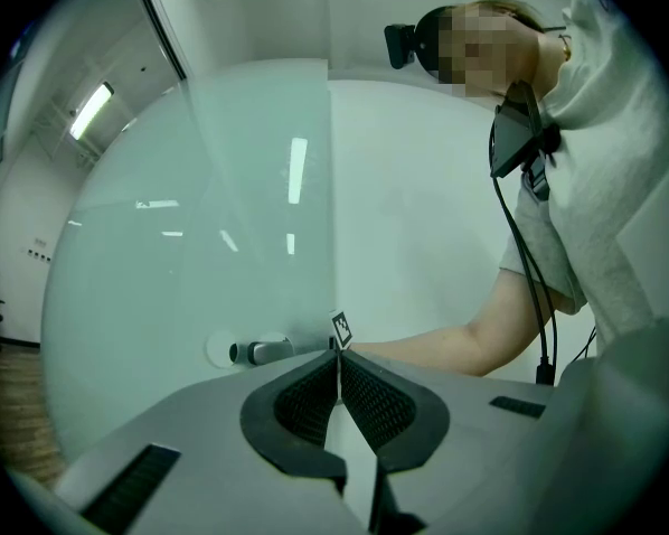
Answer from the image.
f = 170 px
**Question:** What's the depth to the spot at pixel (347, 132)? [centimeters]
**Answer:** approximately 53.0 cm

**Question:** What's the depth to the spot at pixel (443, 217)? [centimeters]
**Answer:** approximately 38.8 cm

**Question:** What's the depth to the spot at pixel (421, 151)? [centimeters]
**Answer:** approximately 45.7 cm

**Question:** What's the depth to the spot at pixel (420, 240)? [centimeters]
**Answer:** approximately 38.3 cm

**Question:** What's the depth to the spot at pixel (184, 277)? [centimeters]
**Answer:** approximately 33.0 cm

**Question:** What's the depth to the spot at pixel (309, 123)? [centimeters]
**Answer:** approximately 56.2 cm

